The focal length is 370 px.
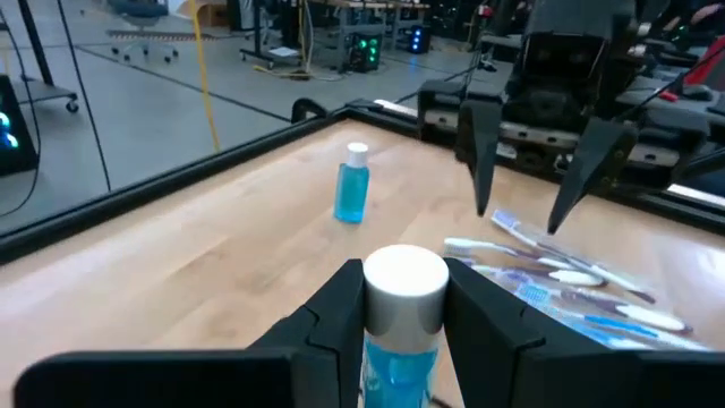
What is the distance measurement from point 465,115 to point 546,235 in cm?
26.8

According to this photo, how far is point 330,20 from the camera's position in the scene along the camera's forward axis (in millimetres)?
4996

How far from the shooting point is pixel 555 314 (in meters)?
0.331

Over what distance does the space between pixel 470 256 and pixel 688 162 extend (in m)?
0.211

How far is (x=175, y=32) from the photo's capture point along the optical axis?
519.2 centimetres

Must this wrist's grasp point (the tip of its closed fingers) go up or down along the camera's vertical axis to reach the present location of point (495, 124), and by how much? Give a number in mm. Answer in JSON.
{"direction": "up", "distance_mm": 76}

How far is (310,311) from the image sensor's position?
2.85 inches

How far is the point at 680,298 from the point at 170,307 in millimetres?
500

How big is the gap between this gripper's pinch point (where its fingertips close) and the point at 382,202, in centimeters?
36.6

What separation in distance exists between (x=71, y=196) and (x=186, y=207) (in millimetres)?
1936

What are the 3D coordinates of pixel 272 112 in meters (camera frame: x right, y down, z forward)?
(-0.825, -0.840, 3.253)

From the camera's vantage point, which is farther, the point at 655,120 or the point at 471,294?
the point at 655,120

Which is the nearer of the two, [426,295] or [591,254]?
[426,295]

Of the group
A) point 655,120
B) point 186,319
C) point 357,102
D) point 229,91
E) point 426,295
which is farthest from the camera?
point 229,91

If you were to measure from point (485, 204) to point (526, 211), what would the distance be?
30.9 centimetres

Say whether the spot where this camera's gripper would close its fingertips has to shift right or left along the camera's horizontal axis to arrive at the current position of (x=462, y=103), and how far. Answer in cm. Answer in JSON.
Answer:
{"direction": "right", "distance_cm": 5.9}

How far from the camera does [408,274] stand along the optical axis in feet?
0.308

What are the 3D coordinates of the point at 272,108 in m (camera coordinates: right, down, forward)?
(-0.855, -0.913, 3.372)

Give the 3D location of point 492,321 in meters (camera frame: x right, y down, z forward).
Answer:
(0.024, 0.021, 0.069)

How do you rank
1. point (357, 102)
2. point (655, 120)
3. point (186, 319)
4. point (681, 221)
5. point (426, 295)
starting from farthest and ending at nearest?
point (357, 102)
point (681, 221)
point (186, 319)
point (655, 120)
point (426, 295)

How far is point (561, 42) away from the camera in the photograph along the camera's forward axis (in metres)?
0.224

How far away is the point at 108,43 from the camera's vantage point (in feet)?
14.458

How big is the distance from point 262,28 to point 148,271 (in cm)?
552.7

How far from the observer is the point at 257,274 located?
335 millimetres

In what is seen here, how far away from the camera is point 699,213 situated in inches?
20.99

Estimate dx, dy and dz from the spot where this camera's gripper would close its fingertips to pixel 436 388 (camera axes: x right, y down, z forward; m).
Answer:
(0.041, 0.111, 0.153)

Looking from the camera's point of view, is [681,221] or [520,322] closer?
[520,322]
